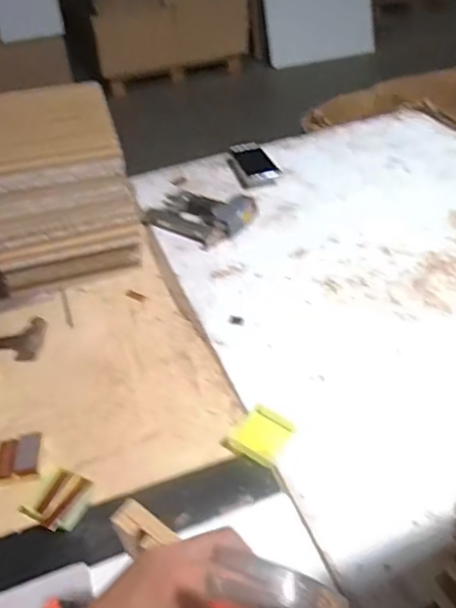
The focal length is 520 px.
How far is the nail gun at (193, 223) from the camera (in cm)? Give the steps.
Edge pixels: (143, 213), (252, 220)
True span: about 21.7 cm
Apparent span = sqrt((252 - 143)^2 + (220 - 213)^2) = 109 px
Depth = focal length * true span / apparent span = 520 * 21.7 / 109 = 103.5 cm
